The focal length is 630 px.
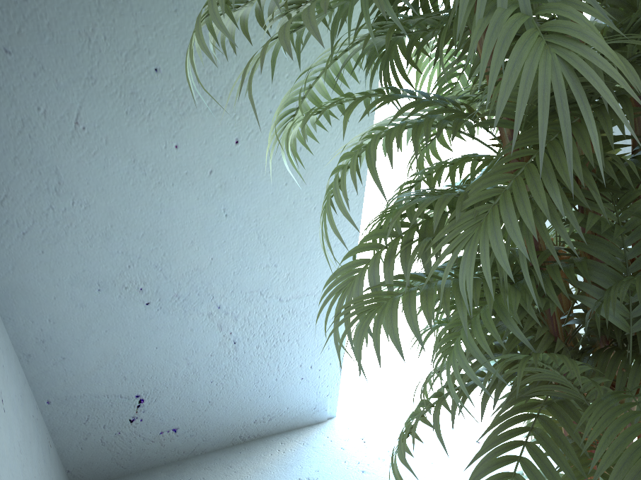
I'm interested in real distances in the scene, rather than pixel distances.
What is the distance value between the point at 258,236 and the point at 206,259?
0.58ft

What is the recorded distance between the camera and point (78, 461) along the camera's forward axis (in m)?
2.43

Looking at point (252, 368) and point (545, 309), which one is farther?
point (252, 368)

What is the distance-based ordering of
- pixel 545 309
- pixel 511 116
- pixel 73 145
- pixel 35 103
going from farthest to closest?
pixel 73 145, pixel 35 103, pixel 545 309, pixel 511 116

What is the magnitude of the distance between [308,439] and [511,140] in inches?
80.5

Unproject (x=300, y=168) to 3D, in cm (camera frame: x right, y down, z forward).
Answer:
(-6, -21, 185)

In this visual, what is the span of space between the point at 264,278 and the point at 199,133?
614 mm

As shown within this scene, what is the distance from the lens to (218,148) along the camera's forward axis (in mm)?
1708

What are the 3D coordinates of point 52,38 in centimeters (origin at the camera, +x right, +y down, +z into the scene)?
(-59, -44, 138)

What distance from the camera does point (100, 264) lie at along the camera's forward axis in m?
1.84

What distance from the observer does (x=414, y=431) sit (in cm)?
104

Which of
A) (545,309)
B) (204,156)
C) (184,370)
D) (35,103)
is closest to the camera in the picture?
(545,309)

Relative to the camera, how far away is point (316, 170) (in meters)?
1.87

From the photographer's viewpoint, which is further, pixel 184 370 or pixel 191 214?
pixel 184 370

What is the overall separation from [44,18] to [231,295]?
3.43 feet

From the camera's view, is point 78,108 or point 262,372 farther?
point 262,372

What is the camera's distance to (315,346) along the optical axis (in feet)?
8.03

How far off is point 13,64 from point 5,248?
21.2 inches

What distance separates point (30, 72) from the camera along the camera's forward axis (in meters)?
1.42

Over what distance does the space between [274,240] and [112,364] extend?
2.31ft

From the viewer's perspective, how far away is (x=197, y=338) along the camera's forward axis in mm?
2193

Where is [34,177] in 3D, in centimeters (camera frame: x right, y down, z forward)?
(-72, -16, 159)

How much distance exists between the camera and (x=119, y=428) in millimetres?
2382
